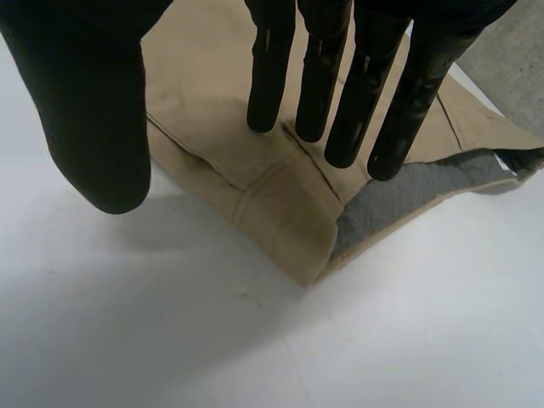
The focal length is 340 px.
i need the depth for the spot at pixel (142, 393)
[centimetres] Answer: 10.0
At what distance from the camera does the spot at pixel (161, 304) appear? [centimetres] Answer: 11.6
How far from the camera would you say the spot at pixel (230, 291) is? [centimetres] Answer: 13.0
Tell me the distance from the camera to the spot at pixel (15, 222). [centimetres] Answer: 11.0
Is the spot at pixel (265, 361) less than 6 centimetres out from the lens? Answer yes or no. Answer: no
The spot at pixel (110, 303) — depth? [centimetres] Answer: 10.9
